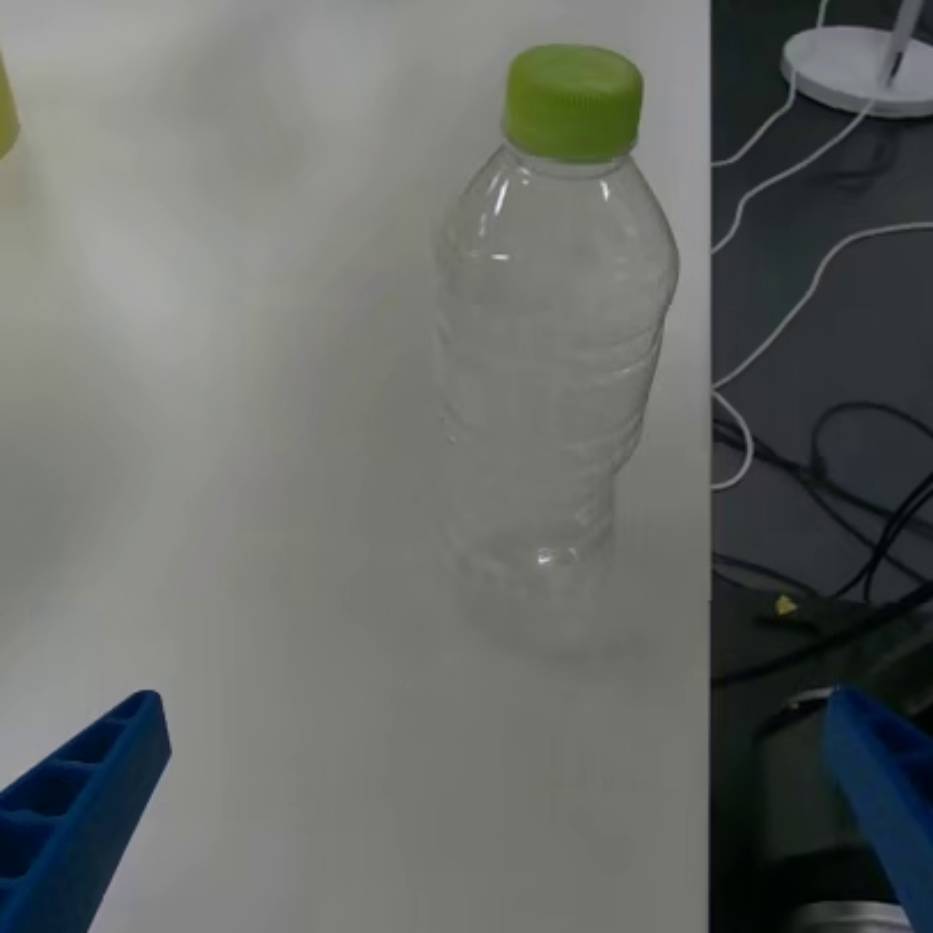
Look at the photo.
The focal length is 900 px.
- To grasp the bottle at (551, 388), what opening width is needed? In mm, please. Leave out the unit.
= 61
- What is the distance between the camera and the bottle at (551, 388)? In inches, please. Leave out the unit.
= 9.2
